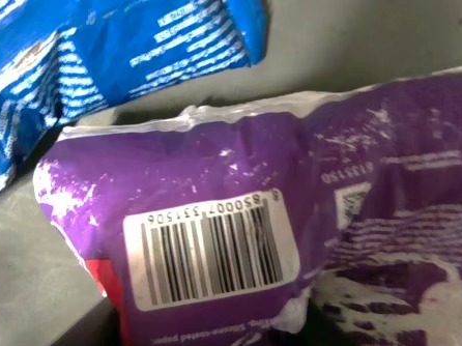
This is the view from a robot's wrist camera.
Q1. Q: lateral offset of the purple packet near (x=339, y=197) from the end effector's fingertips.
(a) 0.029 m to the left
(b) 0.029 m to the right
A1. (b)

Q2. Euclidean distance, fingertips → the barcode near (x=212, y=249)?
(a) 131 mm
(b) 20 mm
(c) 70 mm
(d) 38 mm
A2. (d)

